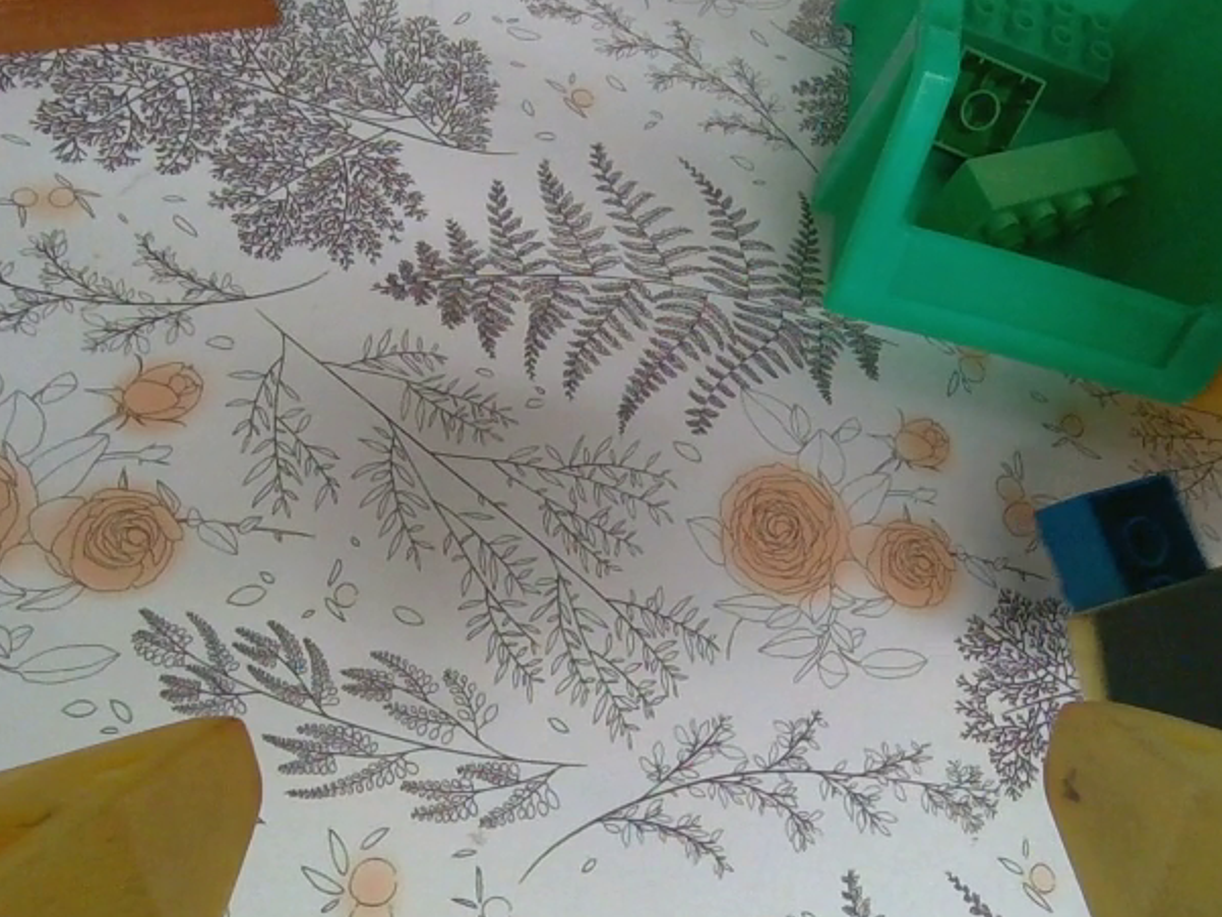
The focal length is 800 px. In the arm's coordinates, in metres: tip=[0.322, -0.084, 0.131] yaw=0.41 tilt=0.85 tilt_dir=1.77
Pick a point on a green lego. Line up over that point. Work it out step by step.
Green lego: pixel (1027, 196)
Going straight down, the gripper lands at: (543, 764)
Error right in the image ~ 0.143 m
Error up in the image ~ 0.166 m
Image right, in the arm's axes = (cos(yaw), sin(yaw)) = (cos(0.41), sin(0.41)) = (0.917, 0.399)
Image up, in the arm's axes = (-sin(yaw), cos(yaw)) = (-0.399, 0.917)
Move = error right * image right + error up * image up = 0.143 * (0.917, 0.399) + 0.166 * (-0.399, 0.917) = (0.065, 0.209) m
Goal = tip + move = (0.322, -0.084) + (0.065, 0.209) = (0.387, 0.125) m
Distance to move = sqrt(0.065**2 + 0.209**2) = 0.219 m
Lined up before the move (within 0.02 m)? 0.219 >= 0.02, so no
